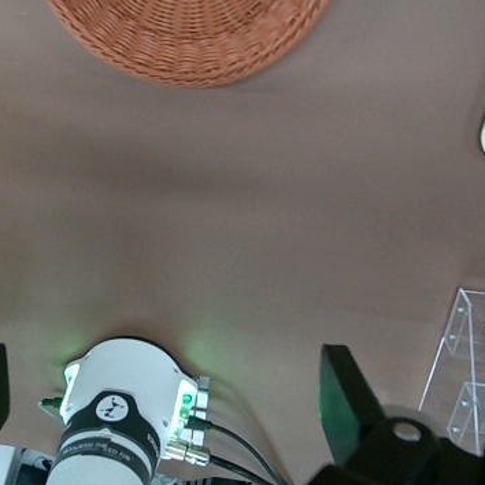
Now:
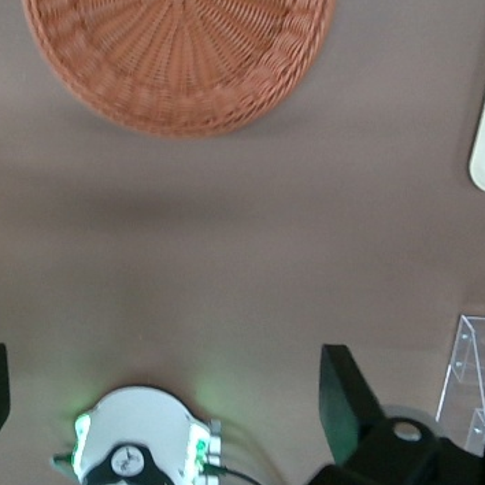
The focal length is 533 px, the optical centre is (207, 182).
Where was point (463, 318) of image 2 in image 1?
[461, 292]
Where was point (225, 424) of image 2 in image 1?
[213, 380]
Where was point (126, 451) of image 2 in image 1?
[111, 399]
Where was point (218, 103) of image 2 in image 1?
[222, 52]
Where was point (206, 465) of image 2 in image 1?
[191, 418]
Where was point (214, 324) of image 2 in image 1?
[207, 280]
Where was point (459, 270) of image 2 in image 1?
[461, 242]
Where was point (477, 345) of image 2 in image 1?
[473, 320]
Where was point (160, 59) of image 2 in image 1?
[165, 3]
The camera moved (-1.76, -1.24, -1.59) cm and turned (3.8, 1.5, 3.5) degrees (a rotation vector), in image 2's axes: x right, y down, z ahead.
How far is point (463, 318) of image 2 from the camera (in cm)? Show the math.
Same point in image 1: (461, 292)
Lens distortion: small
Without the rotation = (461, 292) rotated by (-3.8, -1.5, -3.5) degrees = (455, 312)
Disparity in x = 455 - 463 = -8 px, too small to triangulate
Depth by eye ≈ 65.3 cm
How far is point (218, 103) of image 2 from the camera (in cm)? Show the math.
Same point in image 1: (222, 52)
Lens distortion: small
Without the rotation = (222, 52) rotated by (-3.8, -1.5, -3.5) degrees = (201, 89)
Disparity in x = 201 - 218 = -17 px
Pixels from centre = 201 - 207 = -6 px
Depth = (focal length * move right - pixels from centre * move ahead) / disparity = (533 * (-1.76) - (-6) * (-1.59)) / (-17) = (-938.08 - 9.54) / (-17) = -947.62 / (-17) = 55.7 cm
